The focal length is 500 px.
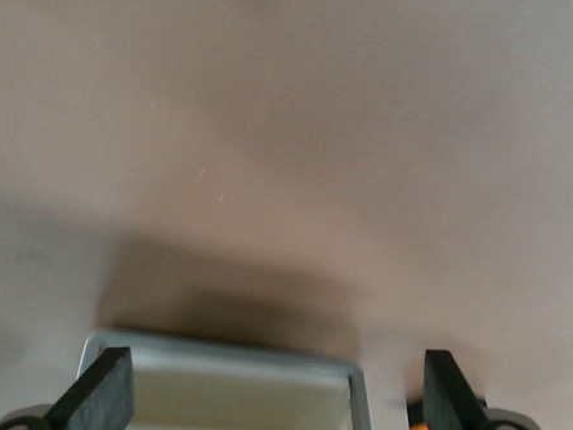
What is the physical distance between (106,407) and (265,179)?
0.681ft

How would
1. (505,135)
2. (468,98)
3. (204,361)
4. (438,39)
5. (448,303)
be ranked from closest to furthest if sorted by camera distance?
(438,39)
(468,98)
(505,135)
(448,303)
(204,361)

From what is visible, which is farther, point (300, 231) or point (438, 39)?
point (300, 231)

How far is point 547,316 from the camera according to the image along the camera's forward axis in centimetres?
46.6

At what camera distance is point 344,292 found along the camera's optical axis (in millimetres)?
436

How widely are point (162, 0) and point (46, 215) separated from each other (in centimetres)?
19.5

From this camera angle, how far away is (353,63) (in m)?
0.258

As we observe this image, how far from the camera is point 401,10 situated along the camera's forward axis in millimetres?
234

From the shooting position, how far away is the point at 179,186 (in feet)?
1.092

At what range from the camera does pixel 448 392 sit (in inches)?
4.88

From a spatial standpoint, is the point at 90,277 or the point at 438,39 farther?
the point at 90,277

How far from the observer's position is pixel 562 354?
1.755 feet

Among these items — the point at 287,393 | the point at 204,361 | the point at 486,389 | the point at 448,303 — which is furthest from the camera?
the point at 486,389

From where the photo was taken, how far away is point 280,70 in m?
0.262

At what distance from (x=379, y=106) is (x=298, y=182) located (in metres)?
0.078

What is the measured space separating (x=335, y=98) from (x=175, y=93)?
8.8cm

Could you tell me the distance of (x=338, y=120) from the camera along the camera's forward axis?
28.8 cm

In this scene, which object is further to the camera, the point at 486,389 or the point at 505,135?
the point at 486,389

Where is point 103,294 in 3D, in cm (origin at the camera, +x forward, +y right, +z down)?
(44.1, -15.7, 6.8)

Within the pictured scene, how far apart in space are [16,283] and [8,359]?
0.528 ft

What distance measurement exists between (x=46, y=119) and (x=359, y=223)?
0.213 meters

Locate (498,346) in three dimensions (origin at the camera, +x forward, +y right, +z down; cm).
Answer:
(51.9, 22.3, 13.8)

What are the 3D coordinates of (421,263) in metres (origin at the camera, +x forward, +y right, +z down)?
(0.401, 0.109, 0.039)
